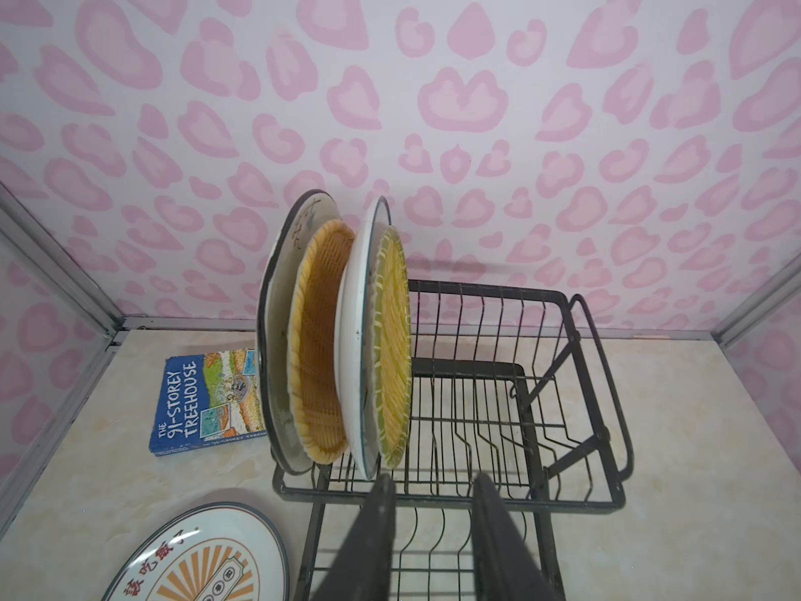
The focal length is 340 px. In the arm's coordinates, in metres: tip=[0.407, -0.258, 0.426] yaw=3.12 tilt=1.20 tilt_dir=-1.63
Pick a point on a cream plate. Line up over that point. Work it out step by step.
Cream plate: at (274, 339)
Spot straight below the gripper: (394, 593)
Offset right in the image ≈ -0.079 m
Offset up in the image ≈ 0.084 m
Image right, in the arm's axes = (cos(yaw), sin(yaw)) = (cos(3.12), sin(3.12)) = (-1.000, 0.022)
Image up, in the arm's axes = (-sin(yaw), cos(yaw)) = (-0.022, -1.000)
Move = offset right × image right + offset up × image up = -0.079 × (-1.000, 0.022) + 0.084 × (-0.022, -1.000) = (0.077, -0.086) m
Goal = tip + move = (0.407, -0.258) + (0.077, -0.086) = (0.484, -0.344) m
Distance to move = √(0.077² + (-0.086)²) = 0.115 m
Lined up before the move (within 0.02 m)? 0.115 ≥ 0.02, so no
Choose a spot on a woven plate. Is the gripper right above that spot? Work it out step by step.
Woven plate: at (319, 339)
Spot straight below the gripper: (394, 593)
Offset right in the image ≈ -0.063 m
Offset up in the image ≈ 0.108 m
Image right, in the arm's axes = (cos(yaw), sin(yaw)) = (cos(3.12), sin(3.12)) = (-1.000, 0.022)
Image up, in the arm's axes = (-sin(yaw), cos(yaw)) = (-0.022, -1.000)
Move = offset right × image right + offset up × image up = -0.063 × (-1.000, 0.022) + 0.108 × (-0.022, -1.000) = (0.061, -0.109) m
Goal = tip + move = (0.407, -0.258) + (0.061, -0.109) = (0.468, -0.367) m
Distance to move = √(0.061² + (-0.109)²) = 0.125 m
Lined up (within 0.02 m)? 0.125 ≥ 0.02, so no
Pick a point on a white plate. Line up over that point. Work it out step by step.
White plate: at (354, 334)
Spot straight below the gripper: (394, 593)
Offset right in the image ≈ -0.034 m
Offset up in the image ≈ 0.080 m
Image right, in the arm's axes = (cos(yaw), sin(yaw)) = (cos(3.12), sin(3.12)) = (-1.000, 0.022)
Image up, in the arm's axes = (-sin(yaw), cos(yaw)) = (-0.022, -1.000)
Move = offset right × image right + offset up × image up = -0.034 × (-1.000, 0.022) + 0.080 × (-0.022, -1.000) = (0.032, -0.081) m
Goal = tip + move = (0.407, -0.258) + (0.032, -0.081) = (0.439, -0.339) m
Distance to move = √(0.032² + (-0.081)²) = 0.087 m
Lined up before the move (within 0.02 m)? 0.087 ≥ 0.02, so no
